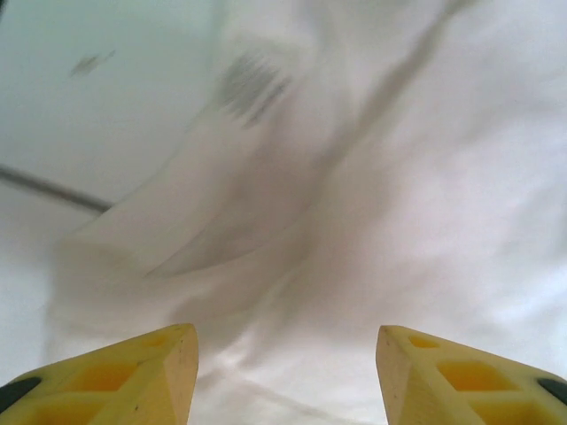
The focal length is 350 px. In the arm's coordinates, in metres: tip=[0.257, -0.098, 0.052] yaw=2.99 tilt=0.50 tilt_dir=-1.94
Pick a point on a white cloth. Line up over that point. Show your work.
White cloth: at (394, 194)
Where the gripper would land: (272, 302)
Offset right in the picture ≈ 0.050 m
Offset up in the picture ≈ 0.044 m
Picture right, in the arm's axes = (cos(yaw), sin(yaw)) = (cos(2.99), sin(2.99)) = (-0.989, 0.151)
Picture up, in the arm's axes = (-sin(yaw), cos(yaw)) = (-0.151, -0.989)
Move = offset right × picture right + offset up × picture up = 0.050 × (-0.989, 0.151) + 0.044 × (-0.151, -0.989) = (-0.056, -0.036) m
New position = tip + move = (0.257, -0.098) + (-0.056, -0.036) = (0.201, -0.134) m
Distance to move = √((-0.056)² + (-0.036)²) = 0.067 m
Lined up before moving (within 0.02 m)? 0.067 ≥ 0.02, so no
